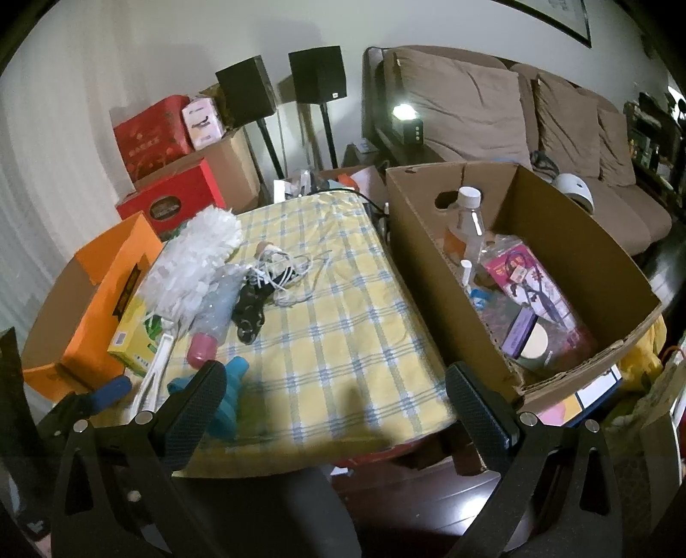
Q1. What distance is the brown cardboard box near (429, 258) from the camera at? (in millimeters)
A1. 233 mm

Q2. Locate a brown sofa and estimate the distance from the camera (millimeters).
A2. (515, 112), 696 mm

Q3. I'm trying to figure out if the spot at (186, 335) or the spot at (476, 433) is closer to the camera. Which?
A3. the spot at (476, 433)

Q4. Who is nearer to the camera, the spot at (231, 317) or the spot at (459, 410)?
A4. the spot at (459, 410)

